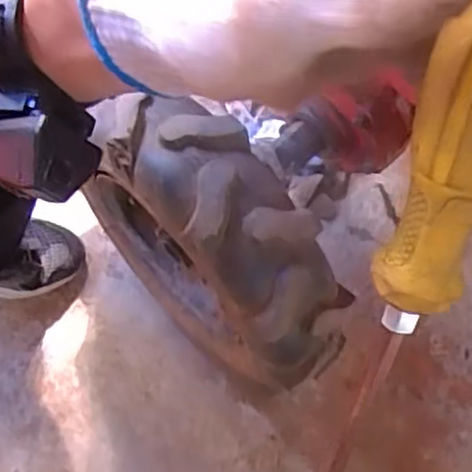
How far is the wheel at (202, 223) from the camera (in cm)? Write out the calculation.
Edge pixels: (102, 103), (320, 374)
Actual span ≈ 36.1 cm
Span in pixels = √((320 - 102)² + (374 - 103)²) = 348 px
Focal length ≈ 670 px
Depth = focal length × actual span / span in pixels = 670 × 36.1 / 348 = 69.5 cm
